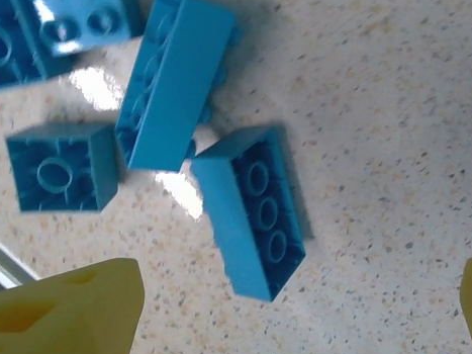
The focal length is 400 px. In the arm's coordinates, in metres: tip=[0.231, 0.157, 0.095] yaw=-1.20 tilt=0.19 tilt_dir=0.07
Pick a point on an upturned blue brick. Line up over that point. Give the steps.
Upturned blue brick: pixel (253, 211)
Going straight down, the gripper lands at: (288, 153)
Offset right in the image ≈ -0.015 m
Offset up in the image ≈ -0.014 m
Image right, in the arm's axes = (cos(yaw), sin(yaw)) = (cos(-1.20), sin(-1.20)) = (0.362, -0.932)
Image up, in the arm's axes = (-sin(yaw), cos(yaw)) = (0.932, 0.362)
Move = offset right · image right + offset up · image up = -0.015 · (0.362, -0.932) + (-0.014) · (0.932, 0.362) = (-0.018, 0.009) m
Target = tip + move = (0.231, 0.157) + (-0.018, 0.009) = (0.213, 0.166) m
Distance to move = √((-0.018)² + 0.009²) = 0.02012 m
Already lined up (within 0.02 m)? 0.02012 ≥ 0.02, so no
